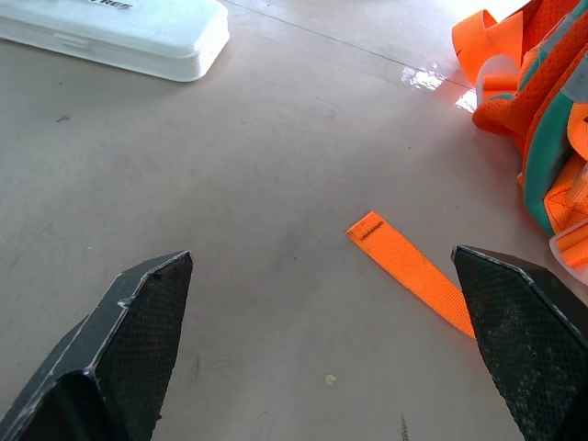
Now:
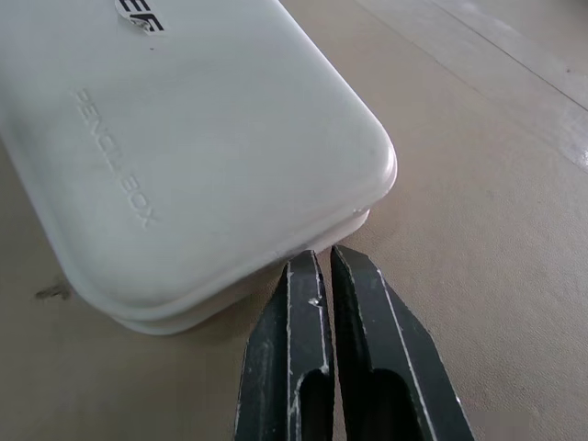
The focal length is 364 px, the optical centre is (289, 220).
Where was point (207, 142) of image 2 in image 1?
[93, 53]
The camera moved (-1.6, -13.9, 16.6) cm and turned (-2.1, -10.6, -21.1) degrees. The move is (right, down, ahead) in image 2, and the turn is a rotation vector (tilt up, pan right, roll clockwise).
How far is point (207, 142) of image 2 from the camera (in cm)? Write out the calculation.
In image 1: (93, 53)
Lens distortion: small
With the camera's turn undone = (93, 53) rotated by (2.1, 10.6, 21.1) degrees = (239, 2)
Disparity in y = 2 − 142 = -140 px
Pixels from centre = 2 − 220 = -218 px
Depth = (focal length × move down − pixels from centre × move ahead) ÷ disparity = (364 × (-13.9) − (-218) × 16.6) ÷ (-140) = (-5059.6 − (-3618.8)) ÷ (-140) = -1440.8 ÷ (-140) = 10.3 cm
